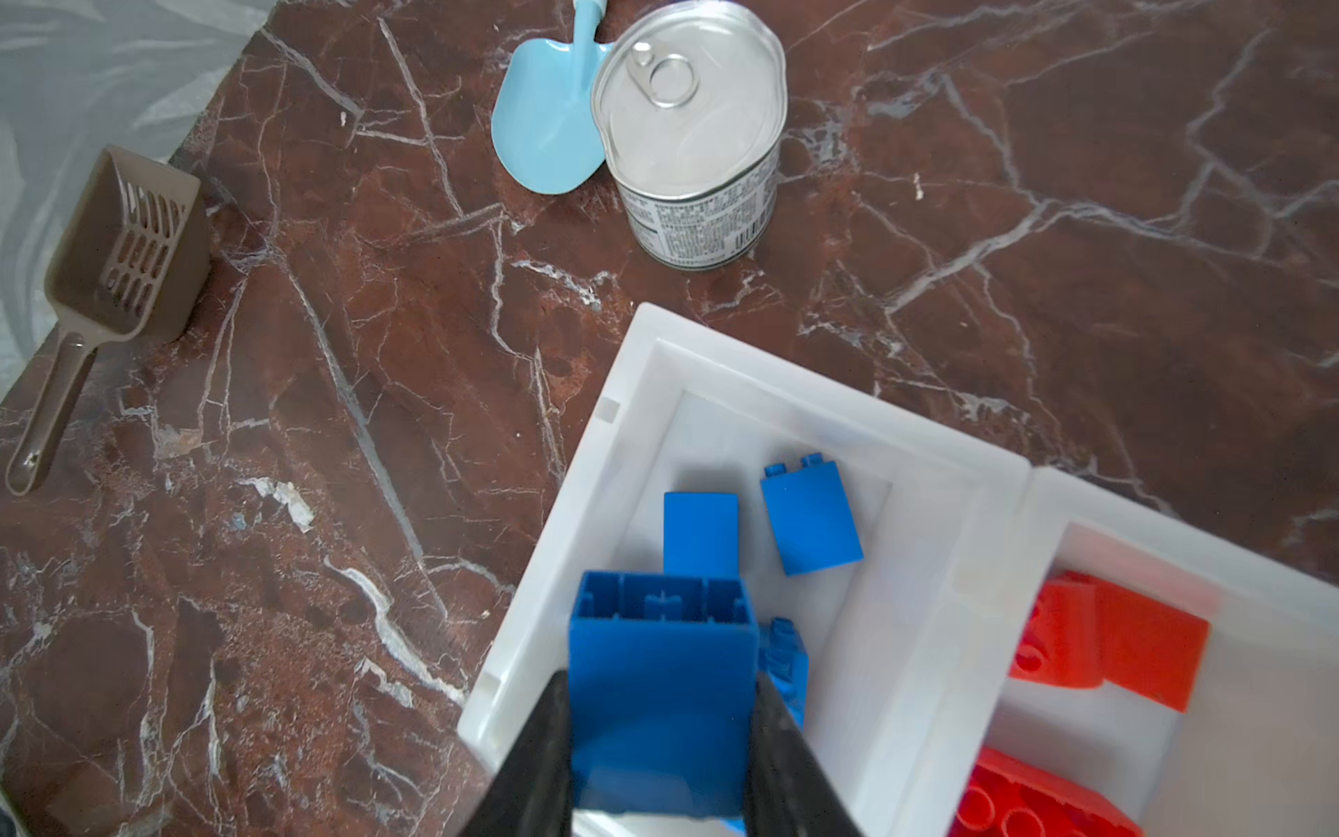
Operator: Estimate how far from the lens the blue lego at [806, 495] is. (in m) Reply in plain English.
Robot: The blue lego at [806, 495] appears at a camera distance of 0.196 m.
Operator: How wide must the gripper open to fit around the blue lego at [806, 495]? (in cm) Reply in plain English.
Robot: Width-wise, the blue lego at [806, 495] comes in at 3.2 cm.
